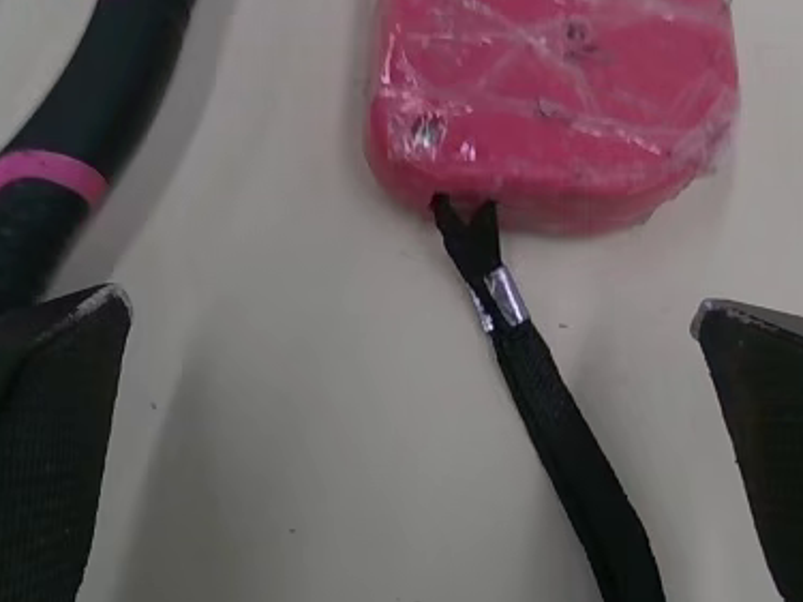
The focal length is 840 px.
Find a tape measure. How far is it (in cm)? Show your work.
Location: (559, 63)
Edges: (373, 40), (734, 63)
Size in pixels = √((734 - 373)² + (63 - 40)²) = 362 px
Real size ≈ 5.7 cm
Distance from the camera = focal length · real size / size in pixels = 840 · 5.7 / 362 = 13.2 cm
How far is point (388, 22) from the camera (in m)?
0.13
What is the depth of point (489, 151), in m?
0.12
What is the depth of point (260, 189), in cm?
13.1
